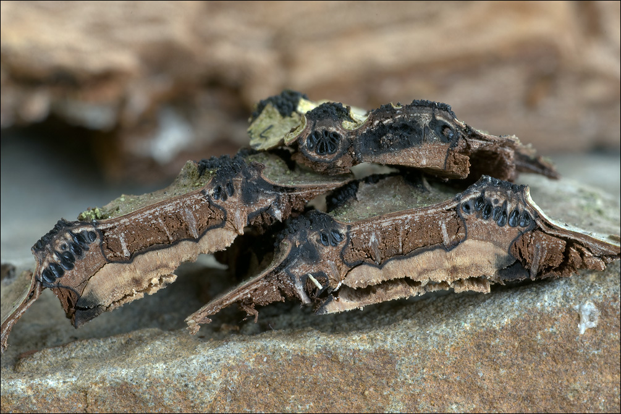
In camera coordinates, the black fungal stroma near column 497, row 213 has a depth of 4.0 centimetres.
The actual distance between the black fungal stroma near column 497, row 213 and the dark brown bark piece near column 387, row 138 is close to 0.6 centimetres.
